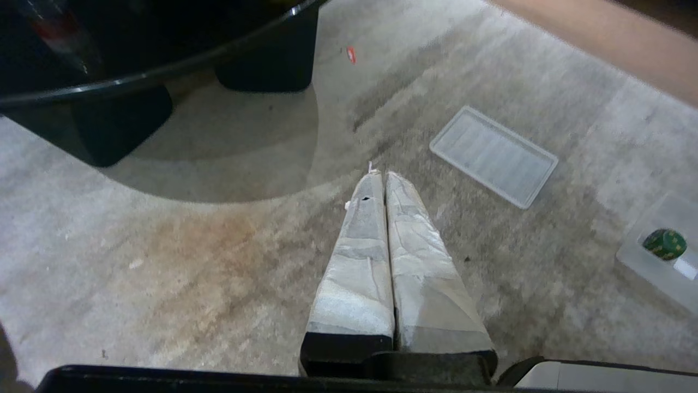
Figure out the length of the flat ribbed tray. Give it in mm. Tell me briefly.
276 mm or so.
